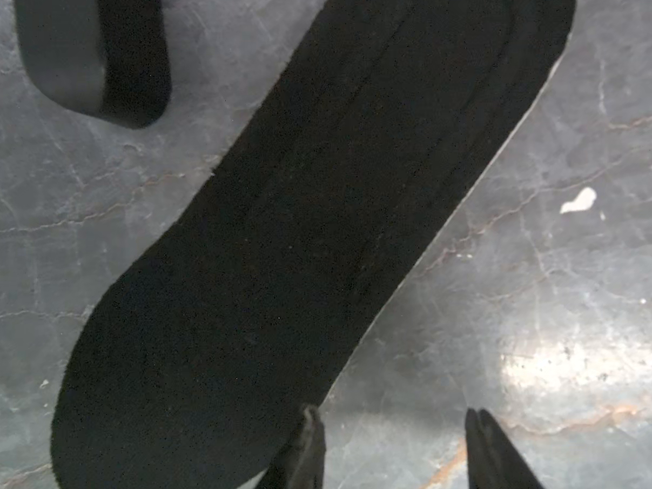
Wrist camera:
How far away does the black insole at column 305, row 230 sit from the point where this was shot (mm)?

126 millimeters

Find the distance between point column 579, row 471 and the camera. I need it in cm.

11.1 centimeters

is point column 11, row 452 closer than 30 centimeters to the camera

yes

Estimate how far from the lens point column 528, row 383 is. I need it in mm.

113 millimeters

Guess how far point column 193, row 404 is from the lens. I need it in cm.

14.6 centimeters

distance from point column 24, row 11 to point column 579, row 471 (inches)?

8.5 inches

